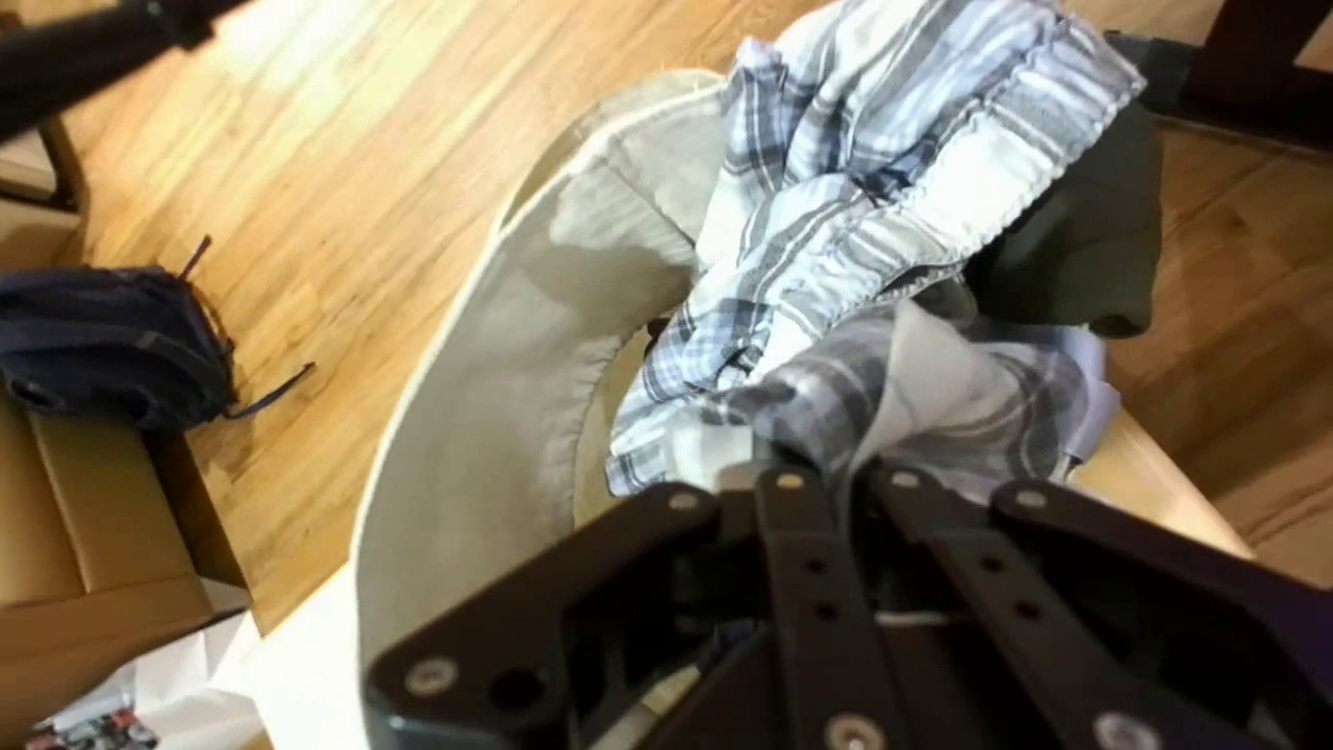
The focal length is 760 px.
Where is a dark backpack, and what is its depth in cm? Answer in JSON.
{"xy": [112, 350], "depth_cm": 149.1}
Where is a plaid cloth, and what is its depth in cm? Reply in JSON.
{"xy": [919, 107], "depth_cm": 30.7}
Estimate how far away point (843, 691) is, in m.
0.074
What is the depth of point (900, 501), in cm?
12.5
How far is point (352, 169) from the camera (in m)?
1.551
